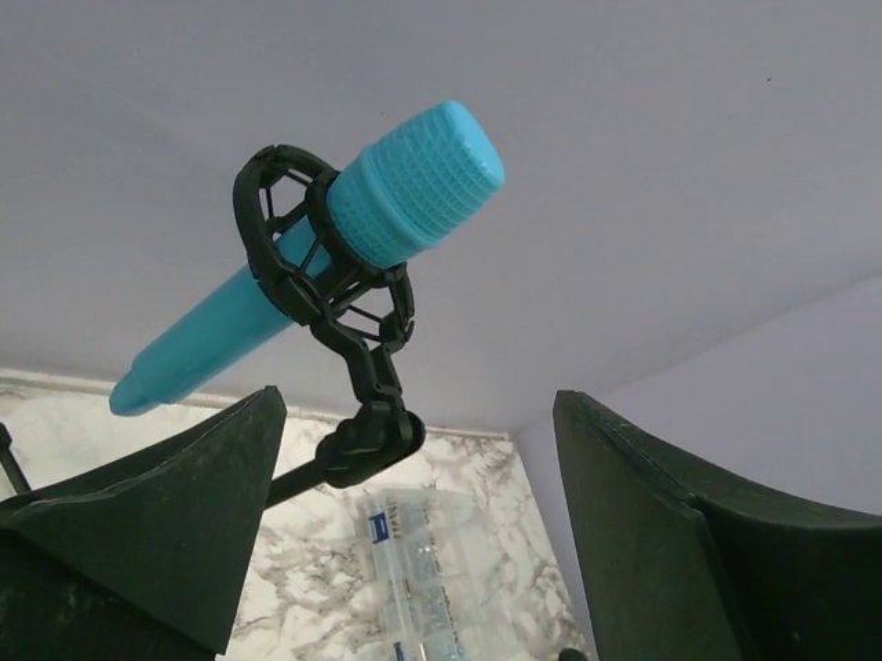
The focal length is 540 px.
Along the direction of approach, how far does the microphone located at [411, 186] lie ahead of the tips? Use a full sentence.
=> Projected onto the approach axis, the distance from the fingertips to the microphone located at [411, 186] comes to 7.9 centimeters.
